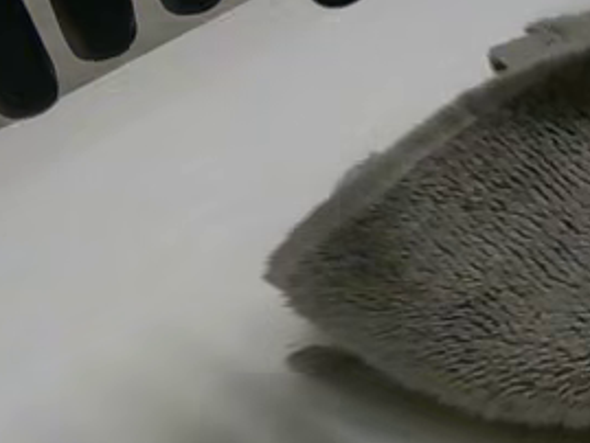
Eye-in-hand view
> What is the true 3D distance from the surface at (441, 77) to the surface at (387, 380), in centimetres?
Roughly 22.0 cm
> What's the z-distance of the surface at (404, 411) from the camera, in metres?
Roughly 0.220 m
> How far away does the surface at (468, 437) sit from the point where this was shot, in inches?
Roughly 8.0 in
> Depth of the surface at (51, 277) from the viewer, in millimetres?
Roughly 374 mm
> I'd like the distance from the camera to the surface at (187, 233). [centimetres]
Roughly 36.2 cm
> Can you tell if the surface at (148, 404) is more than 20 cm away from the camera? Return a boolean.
True
